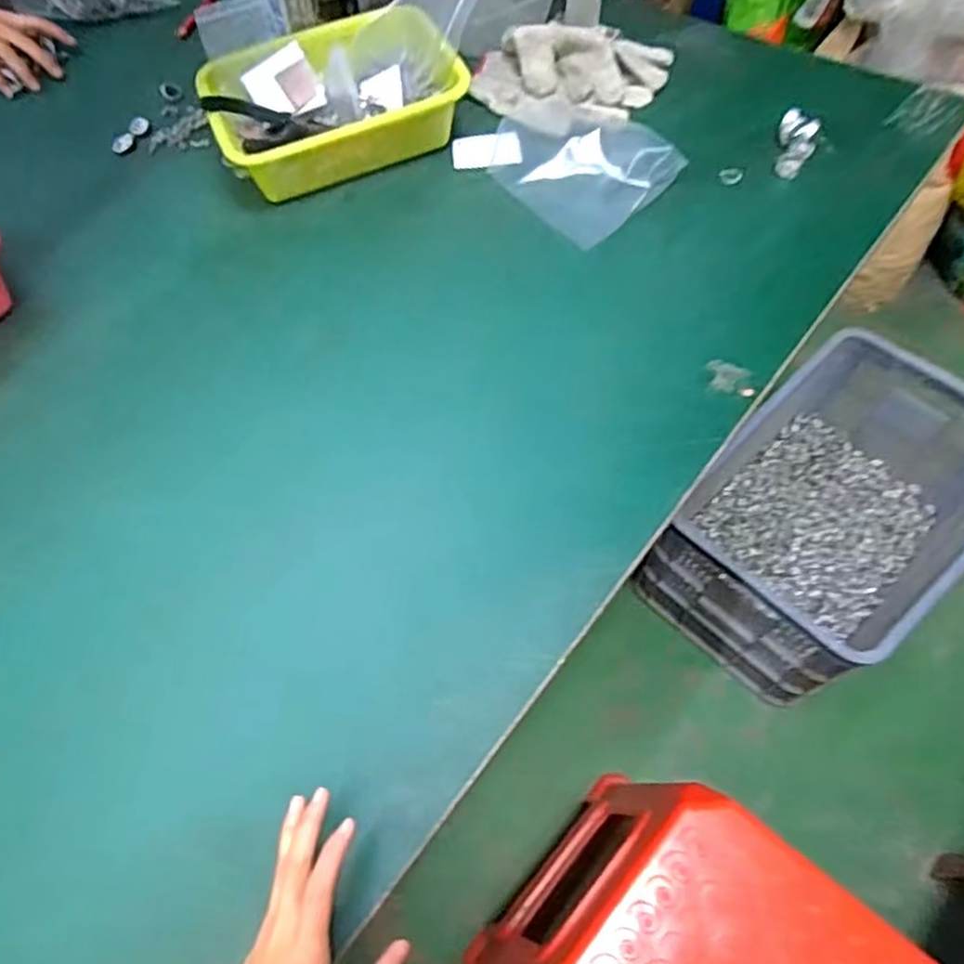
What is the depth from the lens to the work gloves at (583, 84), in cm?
76.6
